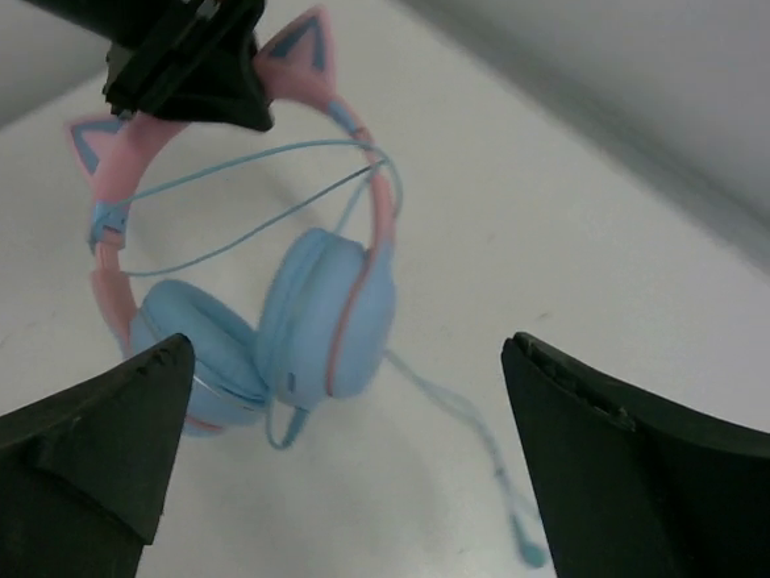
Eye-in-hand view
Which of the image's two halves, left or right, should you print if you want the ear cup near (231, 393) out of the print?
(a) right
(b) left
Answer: (a) right
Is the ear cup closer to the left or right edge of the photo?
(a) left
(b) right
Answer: (a) left
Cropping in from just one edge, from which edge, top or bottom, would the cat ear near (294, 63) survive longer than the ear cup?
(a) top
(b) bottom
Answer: (b) bottom
